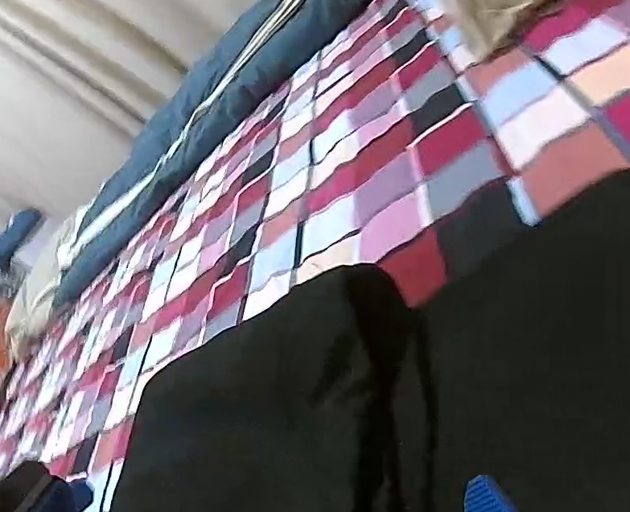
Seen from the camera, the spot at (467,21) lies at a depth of 40cm.
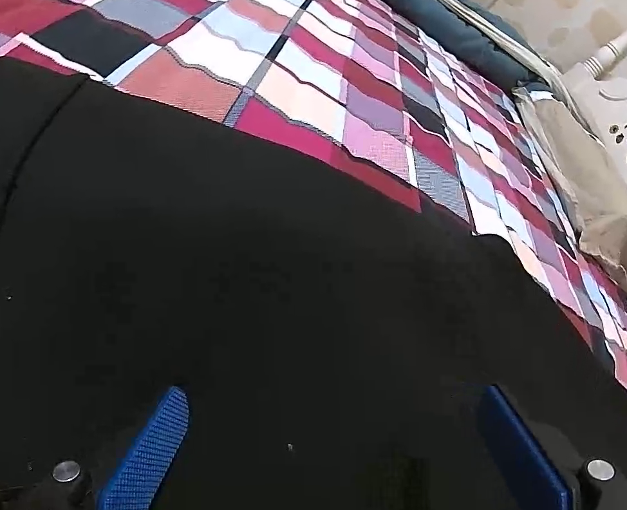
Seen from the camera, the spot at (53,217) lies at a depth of 11cm.
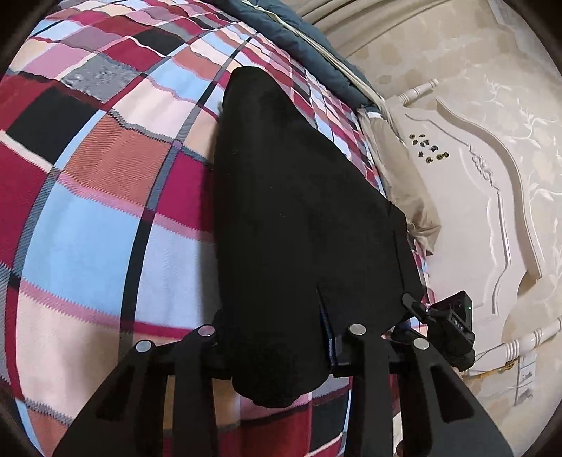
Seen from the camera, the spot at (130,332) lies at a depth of 8cm.
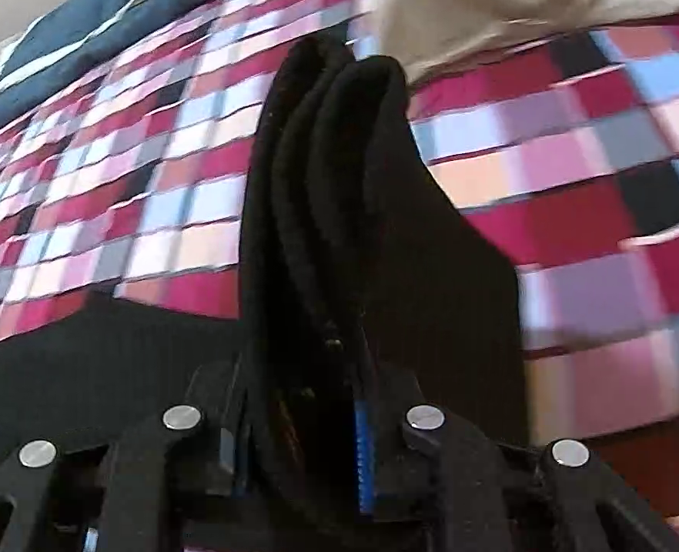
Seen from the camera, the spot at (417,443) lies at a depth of 8cm.
